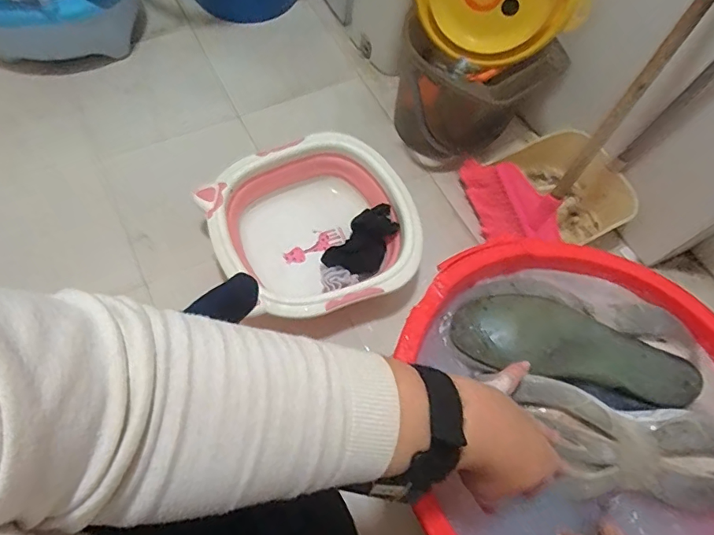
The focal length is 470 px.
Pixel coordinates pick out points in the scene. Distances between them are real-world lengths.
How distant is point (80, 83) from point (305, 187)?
0.584 metres

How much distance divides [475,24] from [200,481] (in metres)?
0.898

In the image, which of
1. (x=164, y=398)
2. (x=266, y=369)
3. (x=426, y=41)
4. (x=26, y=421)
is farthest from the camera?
(x=426, y=41)

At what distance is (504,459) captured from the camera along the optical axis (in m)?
0.317

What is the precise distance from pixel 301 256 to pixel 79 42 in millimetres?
701

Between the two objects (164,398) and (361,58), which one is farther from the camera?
(361,58)

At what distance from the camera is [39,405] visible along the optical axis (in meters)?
0.175

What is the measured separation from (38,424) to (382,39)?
113.3 centimetres

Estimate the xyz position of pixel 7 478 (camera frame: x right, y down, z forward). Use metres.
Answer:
(-0.131, 0.079, 0.166)

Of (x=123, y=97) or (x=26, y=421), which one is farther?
(x=123, y=97)

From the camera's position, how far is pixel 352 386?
276 millimetres

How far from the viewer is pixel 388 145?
1.038 meters

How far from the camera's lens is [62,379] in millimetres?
188

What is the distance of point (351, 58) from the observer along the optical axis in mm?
1086

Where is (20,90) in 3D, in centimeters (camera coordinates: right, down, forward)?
(-71.3, -37.5, 94.2)

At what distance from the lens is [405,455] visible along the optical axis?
28.0 centimetres

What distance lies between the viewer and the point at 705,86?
0.734 metres

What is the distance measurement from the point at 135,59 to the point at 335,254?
685 millimetres

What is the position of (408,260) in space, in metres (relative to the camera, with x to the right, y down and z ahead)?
(0.082, -0.011, 0.783)

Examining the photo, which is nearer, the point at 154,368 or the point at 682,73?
the point at 154,368

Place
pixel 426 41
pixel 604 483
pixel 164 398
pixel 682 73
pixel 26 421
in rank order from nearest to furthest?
pixel 26 421 → pixel 164 398 → pixel 604 483 → pixel 682 73 → pixel 426 41

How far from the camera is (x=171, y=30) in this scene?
3.587 ft

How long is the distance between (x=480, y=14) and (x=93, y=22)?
0.776 meters
